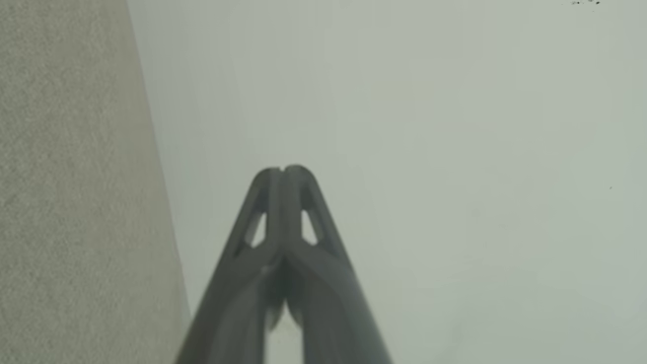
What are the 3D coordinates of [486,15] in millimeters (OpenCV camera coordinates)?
(205, -210, 600)

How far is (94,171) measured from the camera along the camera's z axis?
0.299 m

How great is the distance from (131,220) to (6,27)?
7.29 inches

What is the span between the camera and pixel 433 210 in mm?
789

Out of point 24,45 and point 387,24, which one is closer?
point 24,45

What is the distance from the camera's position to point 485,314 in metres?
0.947

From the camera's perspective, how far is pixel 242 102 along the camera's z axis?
656 mm

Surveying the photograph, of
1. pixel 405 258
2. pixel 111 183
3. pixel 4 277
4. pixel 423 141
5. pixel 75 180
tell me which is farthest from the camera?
pixel 405 258

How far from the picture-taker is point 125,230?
0.350 metres

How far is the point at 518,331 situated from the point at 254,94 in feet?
2.316

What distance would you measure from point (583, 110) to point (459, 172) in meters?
0.192

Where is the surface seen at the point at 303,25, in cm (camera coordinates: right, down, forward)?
(-2.6, -19.8, 59.5)

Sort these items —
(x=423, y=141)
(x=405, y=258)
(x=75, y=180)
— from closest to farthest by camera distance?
(x=75, y=180)
(x=423, y=141)
(x=405, y=258)

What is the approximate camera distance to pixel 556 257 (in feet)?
2.818

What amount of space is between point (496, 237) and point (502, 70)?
0.308 metres

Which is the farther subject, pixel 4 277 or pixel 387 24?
pixel 387 24

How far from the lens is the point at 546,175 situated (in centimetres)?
75.0

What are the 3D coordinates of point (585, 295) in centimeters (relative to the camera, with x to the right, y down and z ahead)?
(48.4, 21.0, 91.9)

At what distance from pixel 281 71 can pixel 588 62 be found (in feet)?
1.344

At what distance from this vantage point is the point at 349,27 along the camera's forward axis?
600 millimetres

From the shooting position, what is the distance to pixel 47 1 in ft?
0.787

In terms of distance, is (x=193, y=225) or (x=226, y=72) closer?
(x=226, y=72)

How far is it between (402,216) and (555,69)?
0.314 metres
